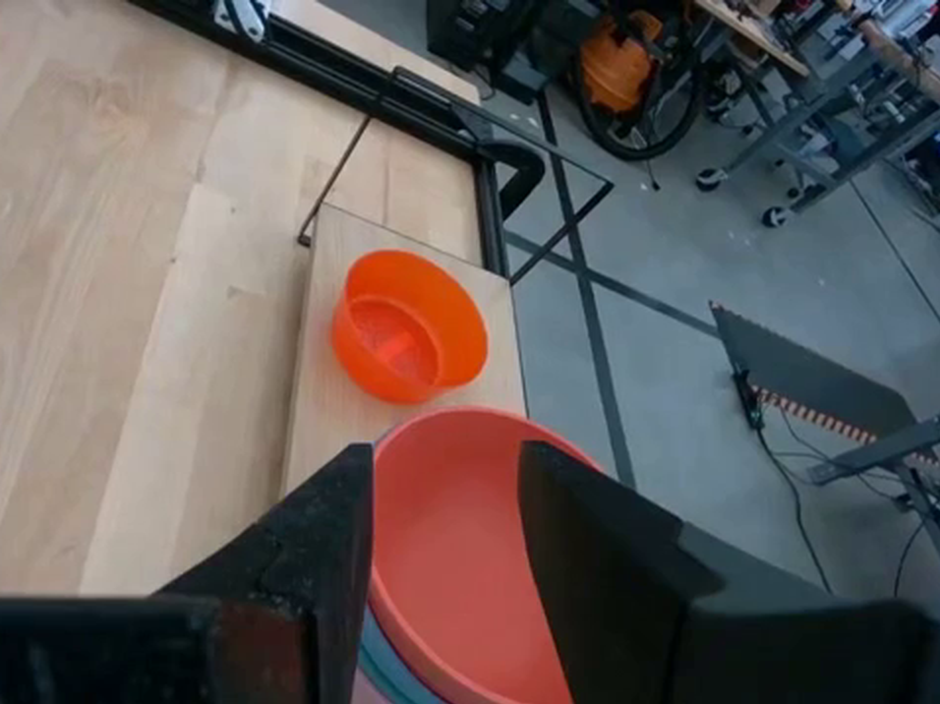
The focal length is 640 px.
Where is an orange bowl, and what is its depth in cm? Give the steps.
Pixel: (408, 325)
Endpoints: (337, 306), (484, 355)
Span in pixels = sqrt((484 - 337)^2 + (355 - 306)^2) = 155 px
True span: about 11.6 cm
Distance = focal length * true span / span in pixels = 640 * 11.6 / 155 = 47.9 cm
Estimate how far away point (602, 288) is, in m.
2.419
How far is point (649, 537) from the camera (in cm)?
7.0
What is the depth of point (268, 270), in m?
0.528
